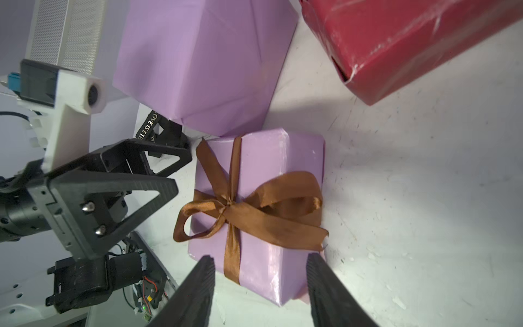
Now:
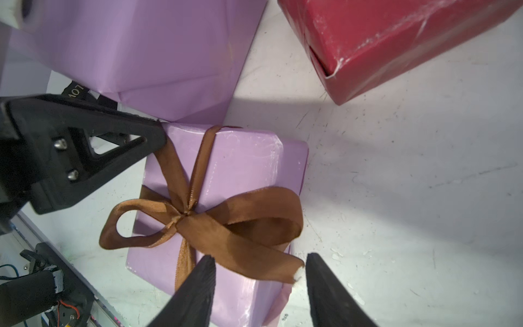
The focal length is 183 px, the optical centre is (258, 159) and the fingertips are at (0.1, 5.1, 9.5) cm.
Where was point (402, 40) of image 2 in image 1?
[418, 39]
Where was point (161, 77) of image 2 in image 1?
[210, 102]
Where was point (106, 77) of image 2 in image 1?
[173, 108]
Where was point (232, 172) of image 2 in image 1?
[256, 165]
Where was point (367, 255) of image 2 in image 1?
[407, 257]
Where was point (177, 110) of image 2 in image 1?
[223, 126]
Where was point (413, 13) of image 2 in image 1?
[423, 13]
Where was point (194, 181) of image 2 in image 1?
[232, 178]
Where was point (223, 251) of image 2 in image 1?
[262, 228]
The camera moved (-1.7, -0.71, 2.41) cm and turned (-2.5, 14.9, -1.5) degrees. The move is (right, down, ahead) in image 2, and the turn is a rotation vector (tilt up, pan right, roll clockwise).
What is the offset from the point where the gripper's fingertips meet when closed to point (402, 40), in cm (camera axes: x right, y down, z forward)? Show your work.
Same point in image 1: (418, 39)
Lens distortion: small
With the camera's turn undone = (418, 39) rotated by (2.5, -14.9, 1.5) degrees = (354, 52)
Parallax in x = 354 - 402 = -48 px
Pixels from centre = 354 - 258 = 96 px
Depth = (focal length · move right - pixels from centre · move ahead) / parallax = (183 · (-1.7) - 96 · 2.41) / (-48) = (-311.1 - 231.36) / (-48) = -542.46 / (-48) = 11.3 cm
Right of the camera ≈ 8.9 cm
Down from the camera ≈ -6.9 cm
From the fingertips = (right, down, depth) - fingertips = (8.9, -6.9, 11.3) - (0.1, 5.1, 9.5) = (8.8, -12.0, 1.8) cm
Between the fingers? no
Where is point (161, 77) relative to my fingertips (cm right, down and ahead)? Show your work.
Same point in image 1: (210, 102)
Lens distortion: small
With the camera's turn undone = (210, 102) rotated by (2.5, -14.9, 1.5) degrees = (155, 84)
Parallax in y = 84 - 77 = 7 px, too small to triangulate
Estimated depth ≈ 14.1 cm
Right of the camera ≈ -7.4 cm
Down from the camera ≈ -5.9 cm
From the fingertips = (right, down, depth) - fingertips = (-7.4, -5.9, 14.1) - (0.1, 5.1, 9.5) = (-7.5, -11.0, 4.6) cm
Between the fingers? no
